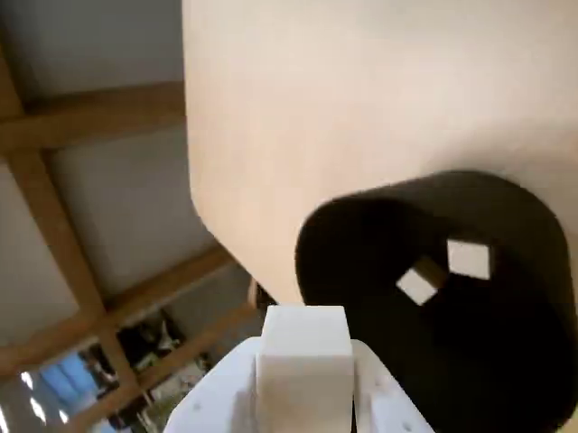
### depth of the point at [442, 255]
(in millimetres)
About 227 mm.

